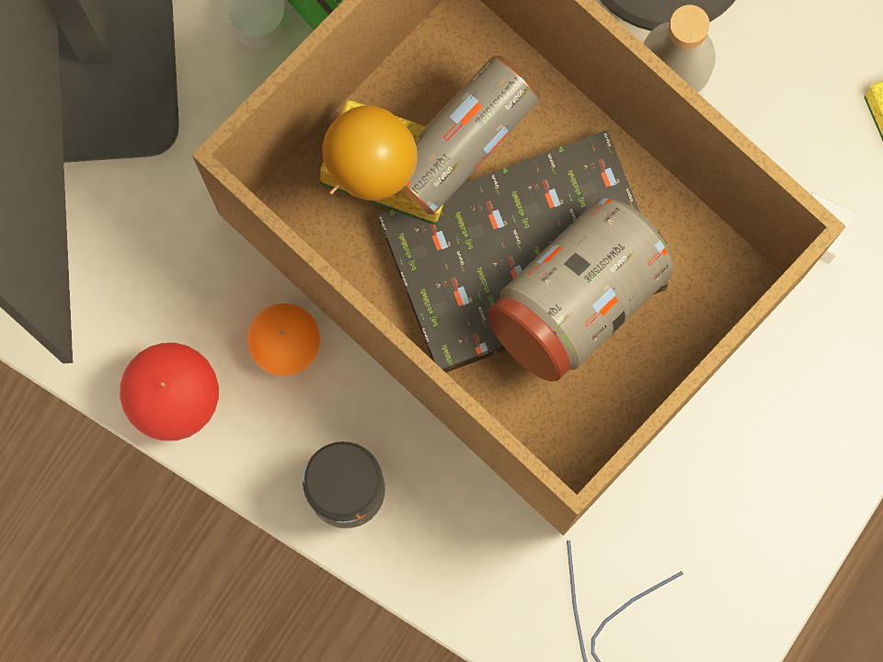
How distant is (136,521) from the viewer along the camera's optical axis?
2630mm

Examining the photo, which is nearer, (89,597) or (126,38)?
(126,38)

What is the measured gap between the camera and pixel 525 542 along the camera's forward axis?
2.006 meters

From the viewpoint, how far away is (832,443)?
6.623 ft

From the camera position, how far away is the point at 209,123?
206.3 cm

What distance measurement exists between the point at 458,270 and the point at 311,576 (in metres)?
0.709

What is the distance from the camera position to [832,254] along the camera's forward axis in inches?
78.87

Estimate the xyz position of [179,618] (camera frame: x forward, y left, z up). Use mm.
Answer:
(2614, 284, -312)

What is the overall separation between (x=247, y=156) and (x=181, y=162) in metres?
0.142

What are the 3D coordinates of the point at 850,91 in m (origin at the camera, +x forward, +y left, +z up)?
(2.066, -0.351, 0.206)

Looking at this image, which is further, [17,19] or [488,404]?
[488,404]

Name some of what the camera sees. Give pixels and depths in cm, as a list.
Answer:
- can [468,131]: 192.8 cm

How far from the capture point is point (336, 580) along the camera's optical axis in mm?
2620

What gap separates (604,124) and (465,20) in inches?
5.91

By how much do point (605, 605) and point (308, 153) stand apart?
1.503 feet

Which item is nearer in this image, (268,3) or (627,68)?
(627,68)

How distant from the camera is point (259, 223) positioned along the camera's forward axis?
1.856m

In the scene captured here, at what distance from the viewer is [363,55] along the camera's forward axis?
1993 millimetres
